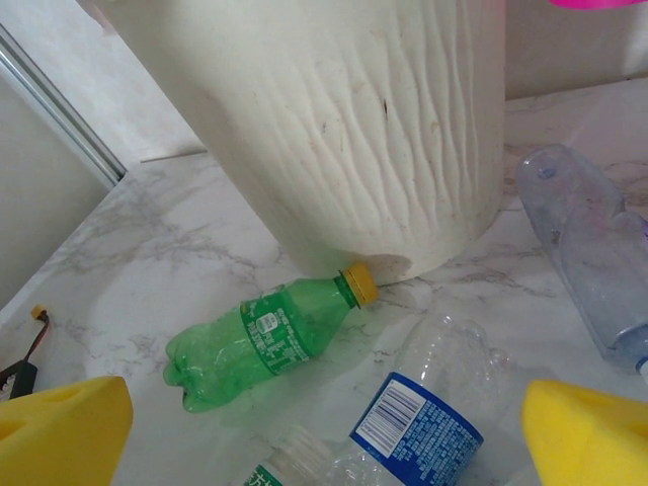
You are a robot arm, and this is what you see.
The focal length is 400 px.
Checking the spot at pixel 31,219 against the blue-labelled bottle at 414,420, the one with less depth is the blue-labelled bottle at 414,420.
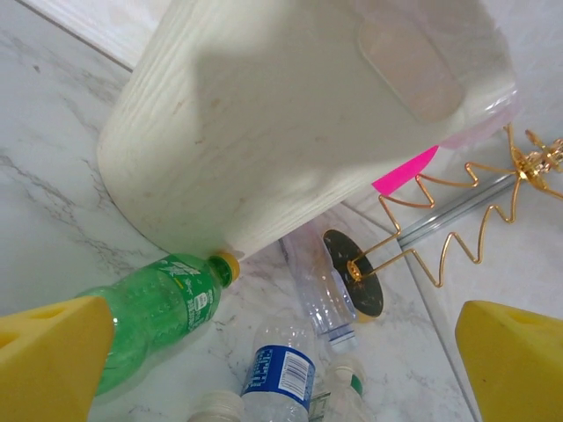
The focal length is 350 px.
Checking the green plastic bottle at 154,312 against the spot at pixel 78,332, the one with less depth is the spot at pixel 78,332.
